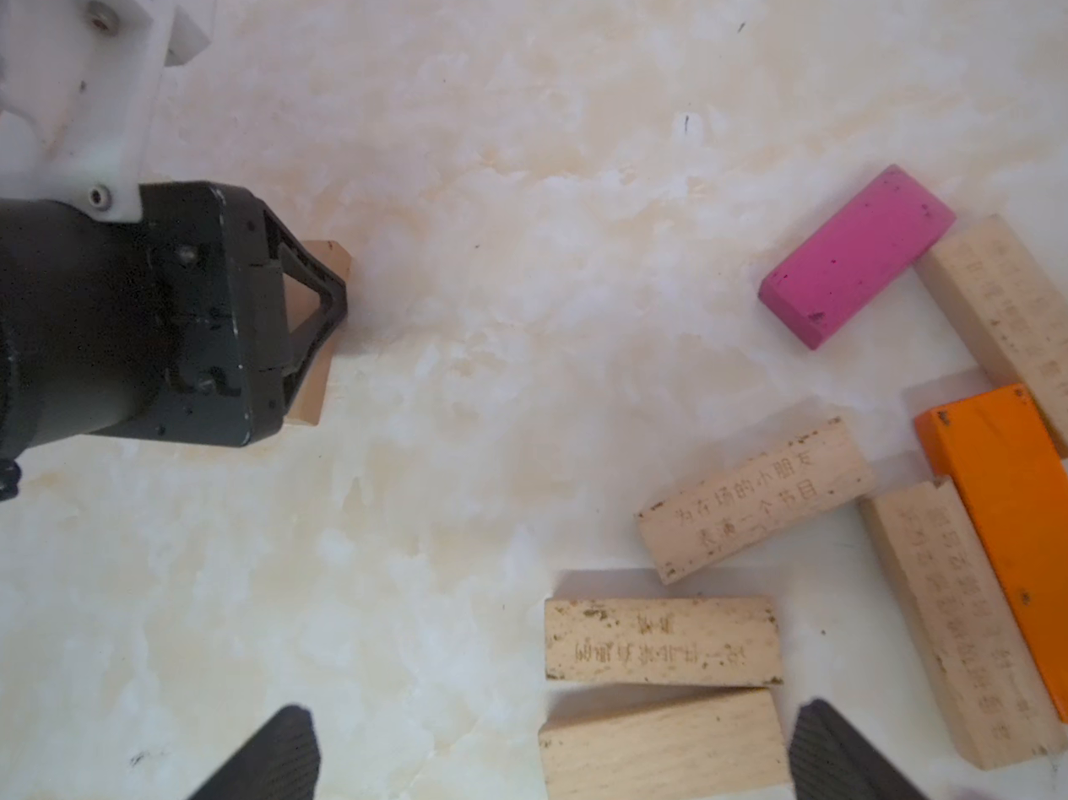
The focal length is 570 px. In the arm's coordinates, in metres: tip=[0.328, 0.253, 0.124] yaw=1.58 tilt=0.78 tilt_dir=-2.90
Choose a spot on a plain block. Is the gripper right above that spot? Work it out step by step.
Plain block: pixel (662, 754)
Where the gripper would land: (614, 670)
Offset right in the image ≈ 0.014 m
Offset up in the image ≈ -0.022 m
Image right, in the arm's axes = (cos(yaw), sin(yaw)) = (cos(1.58), sin(1.58)) = (-0.009, 1.000)
Image up, in the arm's axes = (-sin(yaw), cos(yaw)) = (-1.000, -0.009)
Move = offset right * image right + offset up * image up = 0.014 * (-0.009, 1.000) + (-0.022) * (-1.000, -0.009) = (0.022, 0.014) m
Goal = tip + move = (0.328, 0.253) + (0.022, 0.014) = (0.350, 0.267) m
Length of the move = sqrt(0.022^2 + 0.014^2) = 0.026 m
Lined up (within 0.02 m)? 0.026 >= 0.02, so no
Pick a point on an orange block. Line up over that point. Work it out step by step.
Orange block: pixel (1038, 555)
Where the gripper would land: (614, 670)
Offset right in the image ≈ 0.126 m
Offset up in the image ≈ 0.033 m
Image right, in the arm's axes = (cos(yaw), sin(yaw)) = (cos(1.58), sin(1.58)) = (-0.009, 1.000)
Image up, in the arm's axes = (-sin(yaw), cos(yaw)) = (-1.000, -0.009)
Move = offset right * image right + offset up * image up = 0.126 * (-0.009, 1.000) + 0.033 * (-1.000, -0.009) = (-0.034, 0.126) m
Goal = tip + move = (0.328, 0.253) + (-0.034, 0.126) = (0.294, 0.379) m
Length of the move = sqrt((-0.034)^2 + 0.126^2) = 0.131 m
Lined up before moving (within 0.02 m)? 0.131 >= 0.02, so no
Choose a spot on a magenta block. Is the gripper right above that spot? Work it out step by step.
Magenta block: pixel (859, 252)
Where the gripper would land: (614, 670)
Offset right in the image ≈ 0.090 m
Offset up in the image ≈ 0.129 m
Image right, in the arm's axes = (cos(yaw), sin(yaw)) = (cos(1.58), sin(1.58)) = (-0.009, 1.000)
Image up, in the arm's axes = (-sin(yaw), cos(yaw)) = (-1.000, -0.009)
Move = offset right * image right + offset up * image up = 0.090 * (-0.009, 1.000) + 0.129 * (-1.000, -0.009) = (-0.130, 0.089) m
Goal = tip + move = (0.328, 0.253) + (-0.130, 0.089) = (0.198, 0.342) m
Length of the move = sqrt((-0.130)^2 + 0.089^2) = 0.158 m
Lined up (within 0.02 m)? 0.158 >= 0.02, so no
